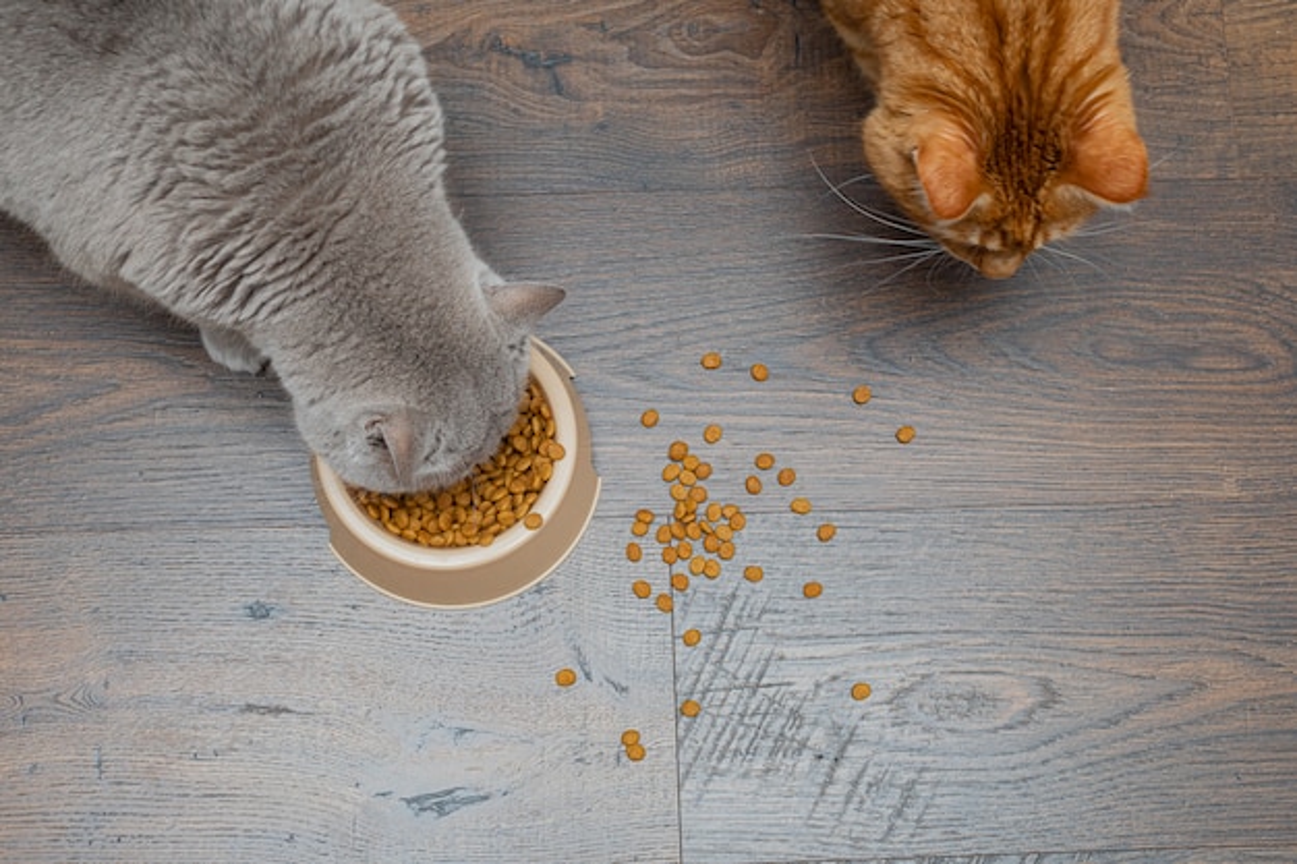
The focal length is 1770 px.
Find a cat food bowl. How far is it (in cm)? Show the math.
Location: (477, 560)
Endpoints: (363, 579), (591, 461)
Apparent span = sqrt((591 - 363)^2 + (579 - 461)^2) = 257 px
Real span ≈ 15.0 cm
Depth = focal length * real span / apparent span = 1770 * 15.0 / 257 = 103.3 cm
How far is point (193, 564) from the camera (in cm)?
106.0
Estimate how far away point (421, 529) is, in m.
1.025
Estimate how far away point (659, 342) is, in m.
1.082
